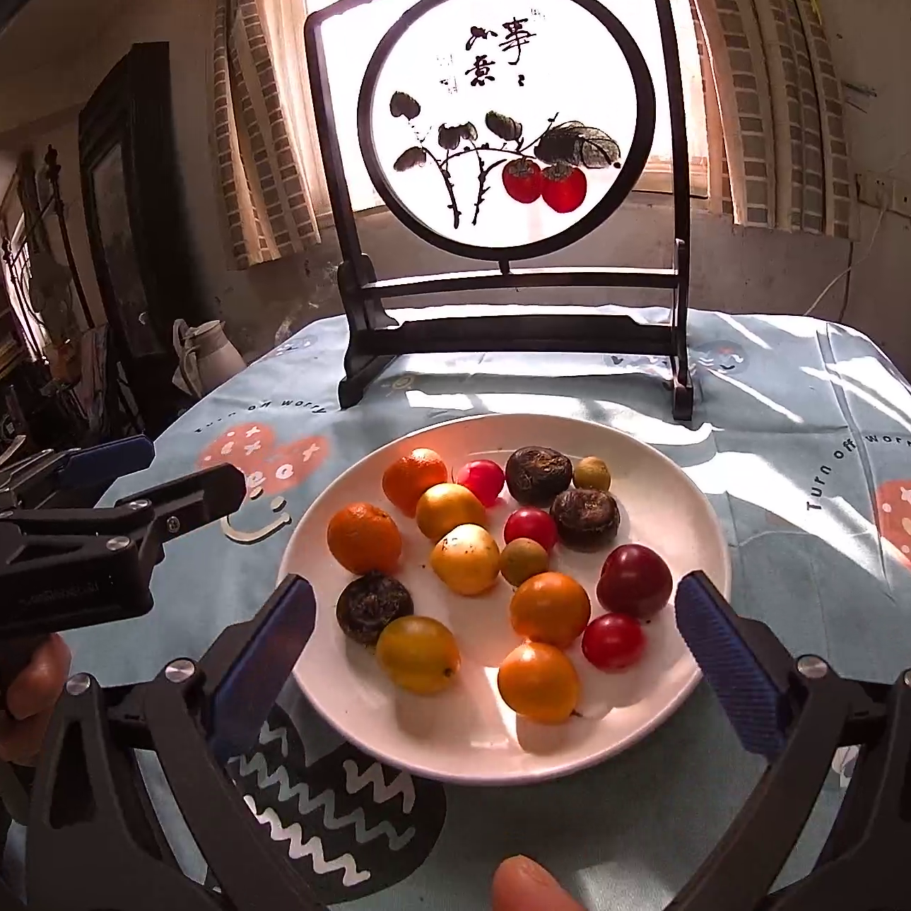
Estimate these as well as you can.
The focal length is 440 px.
- depth from camera for the small yellow fruit @ (466, 558)
(A) 8.8 inches (B) 20.3 inches (C) 13.4 inches
- A
- What's the minimum gripper opening that fits around the small yellow fruit @ (466, 558)?
(A) 0.3 inches (B) 1.4 inches (C) 0.5 inches (D) 0.8 inches
- B
- Report the depth value at the white plate @ (462, 736).
(A) 6.7 inches (B) 26.2 inches (C) 51.8 inches (D) 13.2 inches
- A
